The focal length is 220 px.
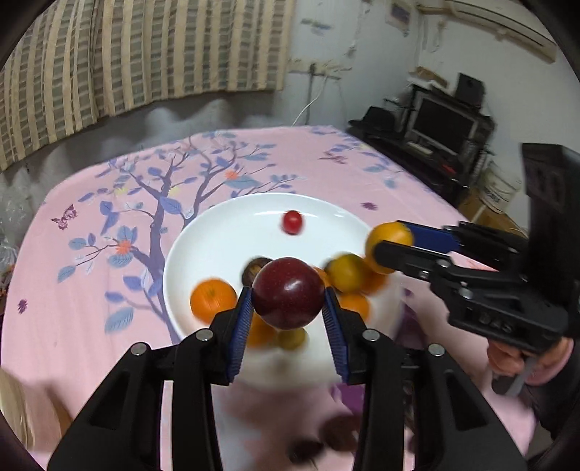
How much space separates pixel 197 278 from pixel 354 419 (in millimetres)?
216

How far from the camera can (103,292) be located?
19.7 cm

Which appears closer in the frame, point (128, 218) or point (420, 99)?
point (128, 218)

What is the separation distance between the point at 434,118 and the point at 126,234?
1.65 m

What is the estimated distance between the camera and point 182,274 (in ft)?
0.71

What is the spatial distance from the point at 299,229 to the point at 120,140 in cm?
92.4

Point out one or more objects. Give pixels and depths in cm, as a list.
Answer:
- plum (288, 298): 10.9 cm
- plate (225, 232): 28.0 cm

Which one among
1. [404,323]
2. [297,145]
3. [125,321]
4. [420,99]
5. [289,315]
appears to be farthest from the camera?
[420,99]

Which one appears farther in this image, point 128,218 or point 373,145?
point 373,145

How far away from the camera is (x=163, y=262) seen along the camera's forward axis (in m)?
0.24

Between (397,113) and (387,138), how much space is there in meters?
0.37

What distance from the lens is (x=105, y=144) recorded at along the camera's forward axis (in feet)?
2.15

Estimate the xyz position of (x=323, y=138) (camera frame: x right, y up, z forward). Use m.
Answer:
(0.108, 0.295, 0.604)

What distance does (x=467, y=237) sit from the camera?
13.5 centimetres

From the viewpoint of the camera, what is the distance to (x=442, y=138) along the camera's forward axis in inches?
42.29

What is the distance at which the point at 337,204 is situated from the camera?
14.66 inches

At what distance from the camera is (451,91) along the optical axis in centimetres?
89.0

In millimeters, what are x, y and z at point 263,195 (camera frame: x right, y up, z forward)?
(-34, 61, 314)
